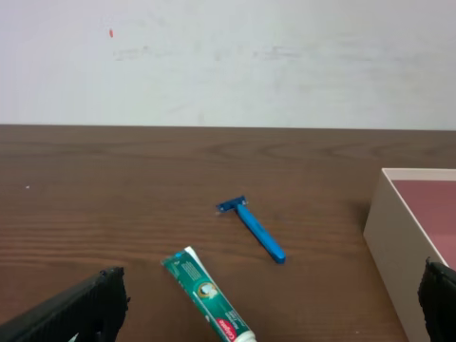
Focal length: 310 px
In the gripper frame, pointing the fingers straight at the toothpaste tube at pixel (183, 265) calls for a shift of 8 cm to the left and 14 cm down.
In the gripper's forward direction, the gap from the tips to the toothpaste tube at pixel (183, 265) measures 16 cm.
